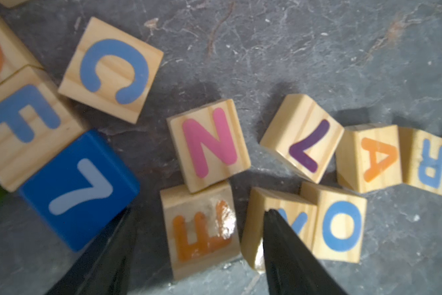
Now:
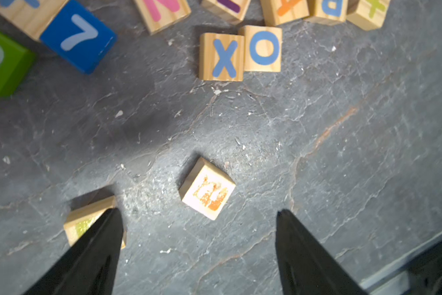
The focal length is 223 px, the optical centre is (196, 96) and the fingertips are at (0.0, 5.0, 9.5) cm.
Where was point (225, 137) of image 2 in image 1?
out of view
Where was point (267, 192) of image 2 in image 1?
out of view
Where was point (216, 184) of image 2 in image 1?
out of view
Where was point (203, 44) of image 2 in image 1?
[261, 213]
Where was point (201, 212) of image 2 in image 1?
out of view
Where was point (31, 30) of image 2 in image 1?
[8, 178]
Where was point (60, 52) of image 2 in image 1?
[44, 215]
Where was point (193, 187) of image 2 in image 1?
out of view
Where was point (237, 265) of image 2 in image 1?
out of view
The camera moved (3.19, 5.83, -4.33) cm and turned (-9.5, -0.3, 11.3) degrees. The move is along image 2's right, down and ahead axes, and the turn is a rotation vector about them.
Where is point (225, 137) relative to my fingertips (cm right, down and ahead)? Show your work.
Match in image 1: out of view, so can't triangulate
Depth by eye ≈ 17.3 cm
Right of the camera ≈ 2.3 cm
Down from the camera ≈ 2.9 cm
From the fingertips = (right, down, depth) − fingertips = (2.3, 2.9, 17.3) − (0.0, 5.0, 9.5) = (2.3, -2.1, 7.8) cm
Between the fingers? no
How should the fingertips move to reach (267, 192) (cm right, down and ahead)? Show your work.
Match in image 1: out of view, so can't triangulate
Depth by eye ≈ 18.5 cm
Right of the camera ≈ 5.9 cm
Down from the camera ≈ 7.4 cm
From the fingertips = (right, down, depth) − fingertips = (5.9, 7.4, 18.5) − (0.0, 5.0, 9.5) = (5.9, 2.4, 9.0) cm
Between the fingers? no
